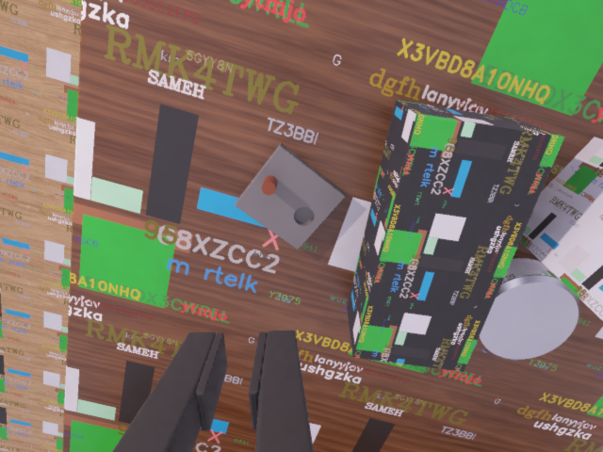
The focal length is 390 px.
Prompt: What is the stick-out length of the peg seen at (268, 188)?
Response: Around 15 mm.

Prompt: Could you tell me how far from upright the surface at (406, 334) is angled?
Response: Around 90 degrees.

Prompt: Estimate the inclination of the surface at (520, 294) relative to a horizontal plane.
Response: Around 0 degrees.

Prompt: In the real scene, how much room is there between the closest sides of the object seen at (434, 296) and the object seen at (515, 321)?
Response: Around 10 mm.

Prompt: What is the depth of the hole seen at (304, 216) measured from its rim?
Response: Around 6 mm.

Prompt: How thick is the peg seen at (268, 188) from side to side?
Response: Around 10 mm.

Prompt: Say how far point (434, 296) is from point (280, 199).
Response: Around 133 mm.

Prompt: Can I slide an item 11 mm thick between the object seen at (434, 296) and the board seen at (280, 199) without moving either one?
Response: Yes.

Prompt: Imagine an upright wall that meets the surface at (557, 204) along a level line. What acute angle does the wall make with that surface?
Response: Around 0 degrees.

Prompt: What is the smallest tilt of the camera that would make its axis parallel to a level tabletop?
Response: Around 65 degrees.

